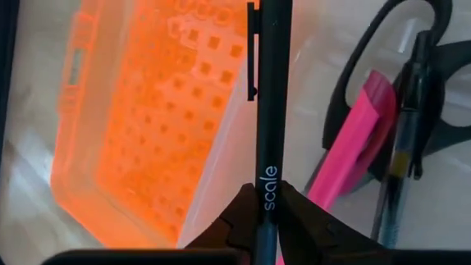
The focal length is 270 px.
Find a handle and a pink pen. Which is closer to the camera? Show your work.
Handle: at (338, 106), depth ≈ 12.8 cm
Pink pen: at (371, 118), depth ≈ 10.7 cm
Compare the depths: 10.7 < 12.8
Closer: pink pen
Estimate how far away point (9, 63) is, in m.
0.350
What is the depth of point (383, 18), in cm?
11.9
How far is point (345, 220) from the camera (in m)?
0.134
